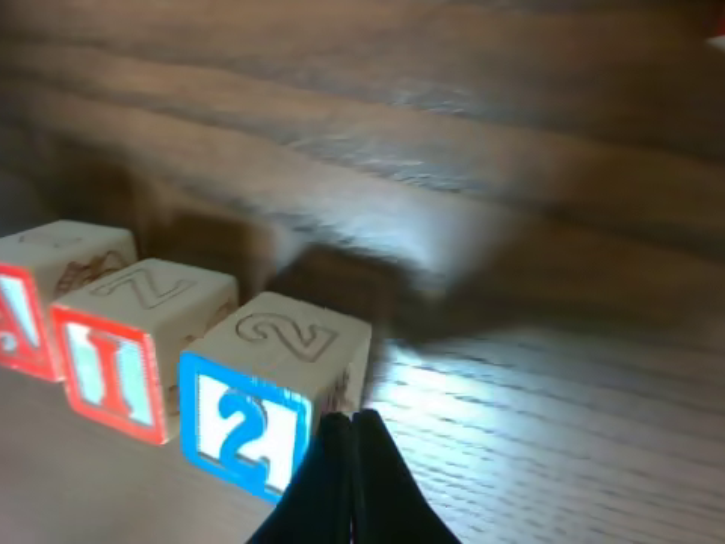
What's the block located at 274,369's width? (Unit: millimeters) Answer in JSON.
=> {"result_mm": 29}
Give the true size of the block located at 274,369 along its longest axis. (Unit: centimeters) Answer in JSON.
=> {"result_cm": 4.0}
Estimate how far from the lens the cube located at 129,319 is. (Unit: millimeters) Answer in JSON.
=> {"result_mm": 100}
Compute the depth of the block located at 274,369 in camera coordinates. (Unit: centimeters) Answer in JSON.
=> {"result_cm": 9.1}
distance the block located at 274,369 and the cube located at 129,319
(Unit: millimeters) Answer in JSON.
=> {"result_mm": 34}
